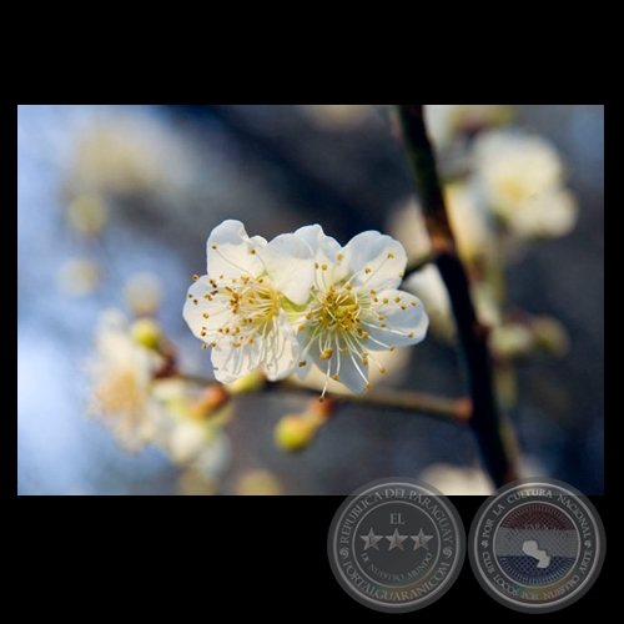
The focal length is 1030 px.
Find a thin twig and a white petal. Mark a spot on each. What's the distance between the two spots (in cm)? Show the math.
Thin twig: at (458, 298), depth ≈ 16.1 cm
White petal: at (290, 266), depth ≈ 15.1 cm
Gap in the image plane ≈ 2.6 cm
Depth gap = 16.1 - 15.1 = 1.0 cm
Total distance = √(gap in the image plane² + depth gap²) = √(2.6² + 1.0²) = 2.8 cm
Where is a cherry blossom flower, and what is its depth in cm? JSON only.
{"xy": [356, 307], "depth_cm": 16.2}
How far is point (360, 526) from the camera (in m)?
0.20
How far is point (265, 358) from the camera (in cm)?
15.6
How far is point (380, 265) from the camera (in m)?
0.16
